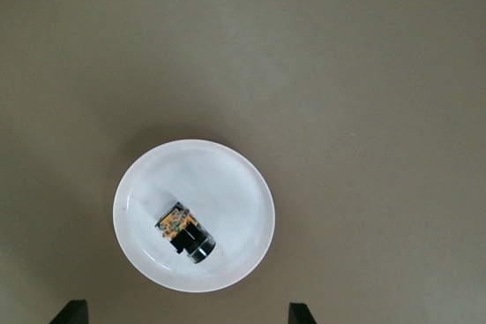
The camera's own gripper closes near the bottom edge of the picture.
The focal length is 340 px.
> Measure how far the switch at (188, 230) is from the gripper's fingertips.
21.6 cm.
